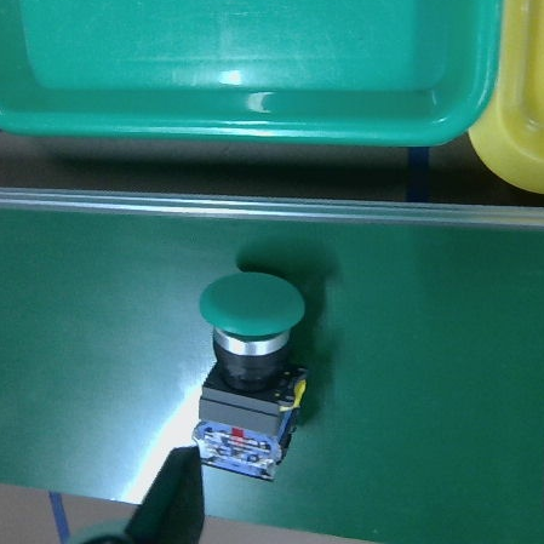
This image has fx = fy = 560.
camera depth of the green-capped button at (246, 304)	8 inches
